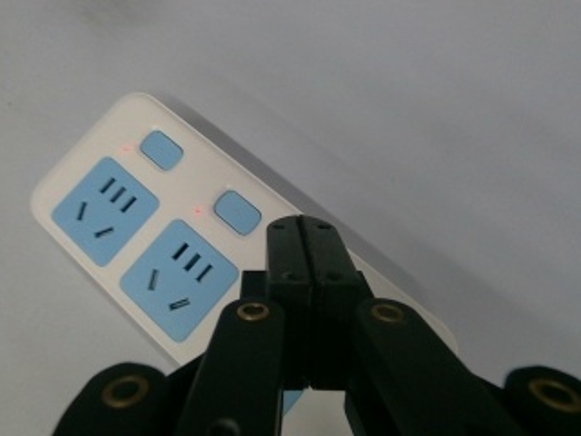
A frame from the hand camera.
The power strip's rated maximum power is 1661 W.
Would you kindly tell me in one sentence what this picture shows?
A black gripper with closed jaws is held in front of a white power strip with blue sockets and switches.
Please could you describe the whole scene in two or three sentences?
A white power strip with blue socket panels and blue switches lies diagonally on a plain, pale surface. Small red lights glow beside the two visible switches. A black gripper with brass-coloured fittings reaches in from the bottom of the view and hides part of the strip.
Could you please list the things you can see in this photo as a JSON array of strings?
["power strip", "robot gripper", "plain pale surface"]
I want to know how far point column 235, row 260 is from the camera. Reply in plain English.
It's roughly 0.143 m from the lens.
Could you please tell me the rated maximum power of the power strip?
1661 W
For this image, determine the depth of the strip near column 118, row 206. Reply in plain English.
0.150 m or so.
